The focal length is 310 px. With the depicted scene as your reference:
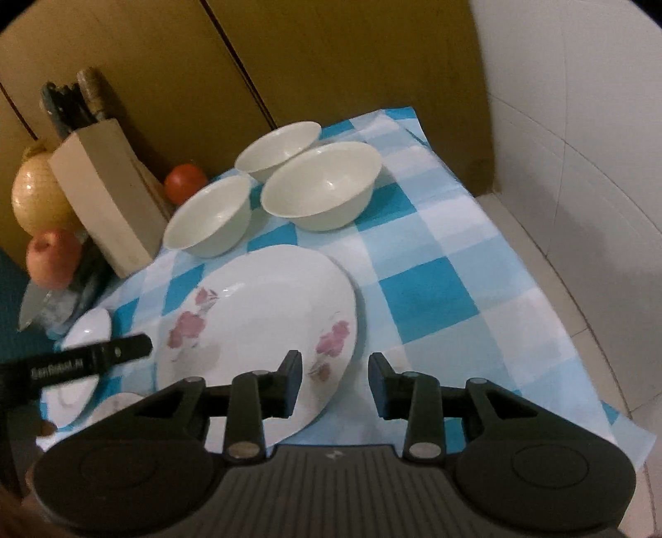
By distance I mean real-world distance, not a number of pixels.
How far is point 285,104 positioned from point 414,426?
46.6 cm

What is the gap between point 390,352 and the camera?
188mm

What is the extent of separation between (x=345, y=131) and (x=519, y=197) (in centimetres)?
36.8

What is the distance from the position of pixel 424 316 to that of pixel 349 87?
38.4 centimetres

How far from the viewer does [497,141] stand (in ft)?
1.625

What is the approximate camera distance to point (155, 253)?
37.1 centimetres

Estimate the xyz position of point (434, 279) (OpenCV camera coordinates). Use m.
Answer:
(0.068, -0.006, 0.210)

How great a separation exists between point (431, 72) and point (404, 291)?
16.06 inches

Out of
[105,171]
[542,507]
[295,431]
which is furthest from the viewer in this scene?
[105,171]

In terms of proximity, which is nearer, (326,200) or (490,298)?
(490,298)

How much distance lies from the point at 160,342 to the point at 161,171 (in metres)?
0.322

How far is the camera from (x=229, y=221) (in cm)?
27.5

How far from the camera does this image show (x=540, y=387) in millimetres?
140

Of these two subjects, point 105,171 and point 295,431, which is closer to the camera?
point 295,431

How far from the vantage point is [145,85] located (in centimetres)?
32.1

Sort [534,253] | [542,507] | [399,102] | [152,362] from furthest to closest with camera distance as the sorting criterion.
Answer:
[534,253] > [399,102] > [152,362] > [542,507]

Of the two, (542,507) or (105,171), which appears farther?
(105,171)

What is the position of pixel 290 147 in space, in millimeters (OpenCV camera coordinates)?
(-63, -189, 382)

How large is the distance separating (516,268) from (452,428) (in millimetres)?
120

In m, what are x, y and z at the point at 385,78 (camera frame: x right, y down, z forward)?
(0.074, -0.324, 0.394)

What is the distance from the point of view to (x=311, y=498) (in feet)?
0.144

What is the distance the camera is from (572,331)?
1.356 feet

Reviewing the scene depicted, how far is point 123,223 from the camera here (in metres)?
0.324
